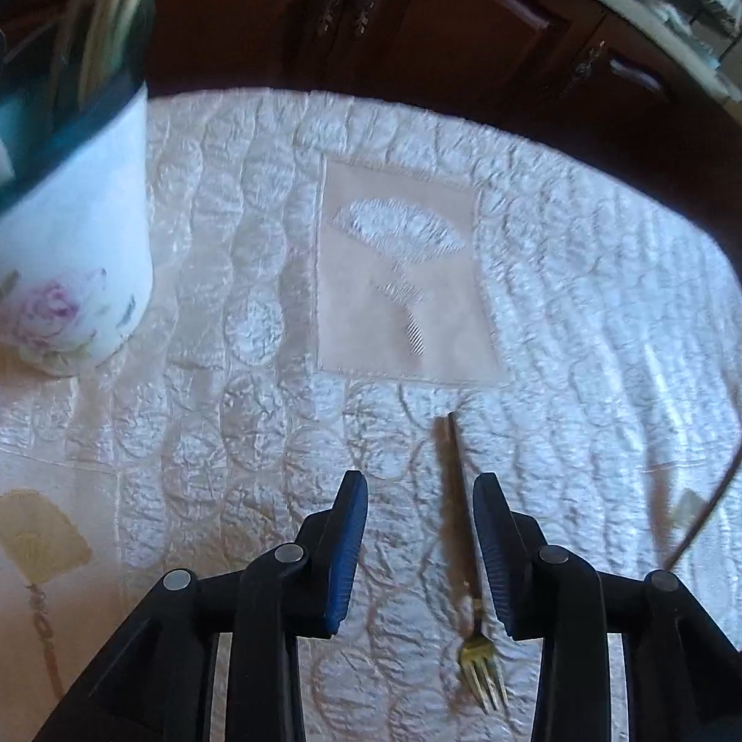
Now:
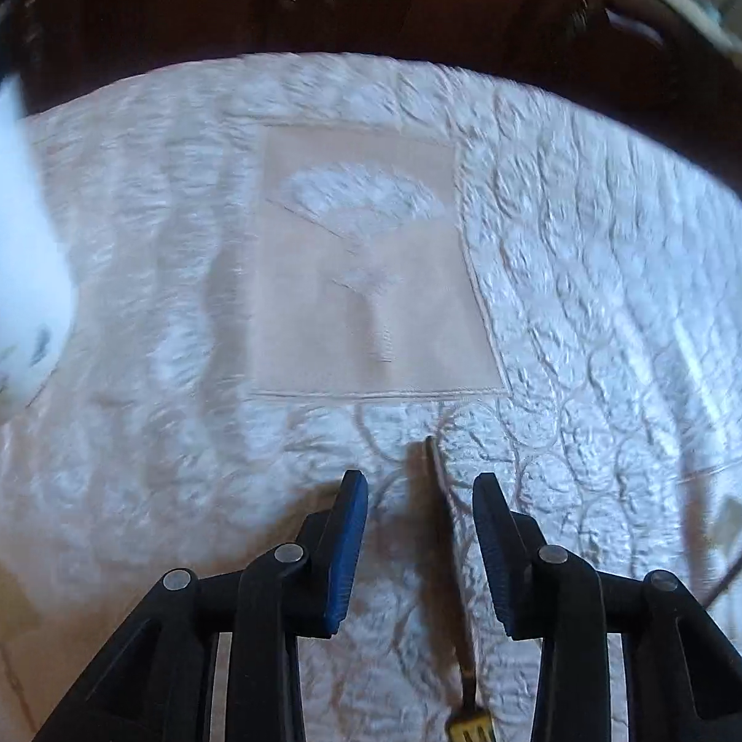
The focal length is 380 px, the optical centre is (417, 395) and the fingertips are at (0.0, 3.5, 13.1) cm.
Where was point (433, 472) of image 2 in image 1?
[453, 439]
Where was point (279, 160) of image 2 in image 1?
[339, 191]
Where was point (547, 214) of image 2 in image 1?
[543, 252]
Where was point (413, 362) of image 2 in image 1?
[438, 358]
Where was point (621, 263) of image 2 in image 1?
[602, 295]
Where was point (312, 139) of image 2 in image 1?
[365, 176]
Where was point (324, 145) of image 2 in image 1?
[374, 183]
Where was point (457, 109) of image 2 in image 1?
[479, 162]
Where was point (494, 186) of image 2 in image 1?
[504, 227]
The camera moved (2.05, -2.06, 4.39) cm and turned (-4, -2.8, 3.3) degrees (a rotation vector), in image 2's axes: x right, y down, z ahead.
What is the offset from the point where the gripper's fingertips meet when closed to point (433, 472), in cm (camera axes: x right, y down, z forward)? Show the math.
In image 1: (453, 439)
Lens distortion: small
With the camera's turn undone = (453, 439) rotated by (4, 2.8, -3.3) degrees = (473, 410)
Disparity in y = 410 − 472 = -62 px
Pixels from centre = 410 − 395 = 15 px
Depth = (focal length × move down − pixels from centre × move ahead) / disparity = (380 × (-2.06) − 15 × 4.39) / (-62) = (-782.8 − 65.85) / (-62) = -848.65 / (-62) = 13.7 cm
Right of the camera = (x − centre x) × depth / focal length = (433 − 417) × 13.7 / 380 = 0.6 cm
Down from the camera = (y − centre y) × depth / focal length = (472 − 395) × 13.7 / 380 = 2.8 cm
From the fingertips = (right, down, depth) − fingertips = (0.6, 2.8, 13.7) − (0.0, 3.5, 13.1) = (0.6, -0.7, 0.6) cm
Would closing now pinch that exact spot? maybe
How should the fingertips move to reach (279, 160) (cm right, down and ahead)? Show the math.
In image 1: (339, 191)
Lens distortion: too large to triangulate
Depth by eye ≈ 14.2 cm
Right of the camera ≈ -6.4 cm
Down from the camera ≈ -10.8 cm
From the fingertips = (right, down, depth) − fingertips = (-6.4, -10.8, 14.2) − (0.0, 3.5, 13.1) = (-6.4, -14.3, 1.1) cm
Would closing now pinch that exact spot? no
